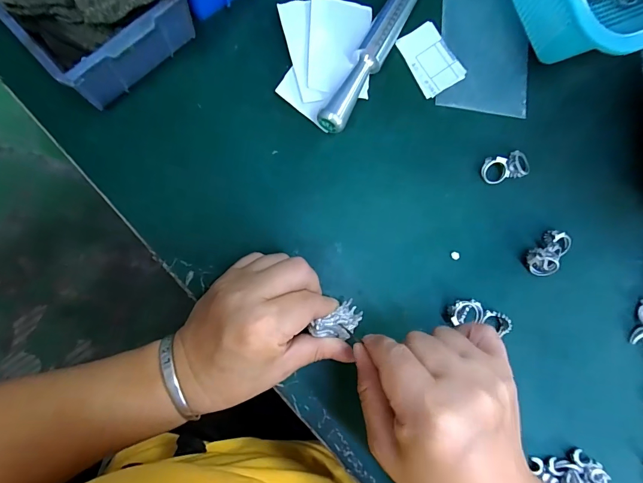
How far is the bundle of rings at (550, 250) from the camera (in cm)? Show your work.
Endpoints: (567, 233), (530, 273)
Physical size ≈ 4.4 cm
Apparent size = √((567 − 530)² + (273 − 233)²) = 54 px
Focal length ≈ 370 px
Depth = focal length × physical size / apparent size = 370 × 4.4 / 54 = 30.1 cm
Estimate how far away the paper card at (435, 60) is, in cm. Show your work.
Endpoints: (412, 31), (448, 88)
Physical size ≈ 5.5 cm
Apparent size = √((448 − 412)² + (88 − 31)²) = 67 px
Depth = focal length × physical size / apparent size = 370 × 5.5 / 67 = 30.4 cm
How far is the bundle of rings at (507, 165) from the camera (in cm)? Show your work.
Endpoints: (479, 174), (528, 162)
Physical size ≈ 4.1 cm
Apparent size = √((528 − 479)² + (174 − 162)²) = 50 px
Depth = focal length × physical size / apparent size = 370 × 4.1 / 50 = 30.3 cm
